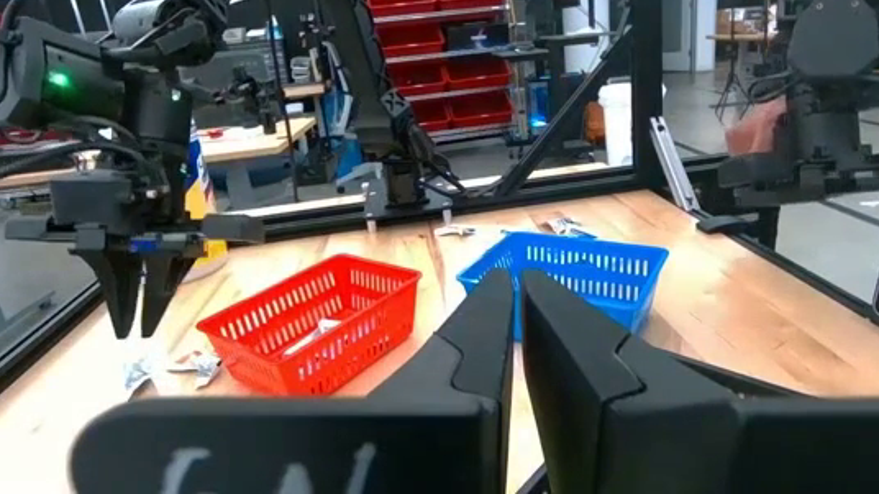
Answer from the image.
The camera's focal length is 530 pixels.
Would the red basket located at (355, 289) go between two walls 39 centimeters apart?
yes

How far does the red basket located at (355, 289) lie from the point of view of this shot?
0.510 meters

